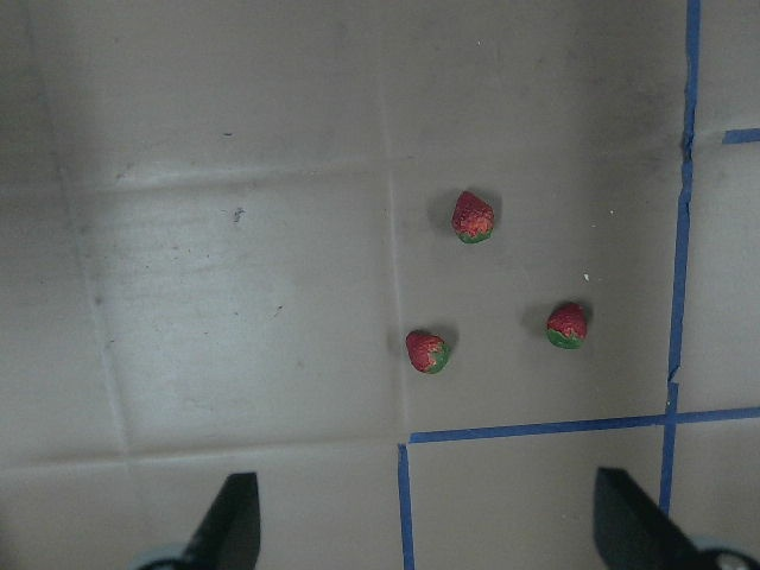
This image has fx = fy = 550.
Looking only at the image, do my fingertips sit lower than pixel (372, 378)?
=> Yes
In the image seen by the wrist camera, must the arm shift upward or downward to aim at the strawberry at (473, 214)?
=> Up
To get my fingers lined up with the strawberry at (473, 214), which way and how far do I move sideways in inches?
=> 2in to the right
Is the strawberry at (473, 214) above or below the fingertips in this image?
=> Above
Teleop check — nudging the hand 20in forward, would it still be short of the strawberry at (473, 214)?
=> No
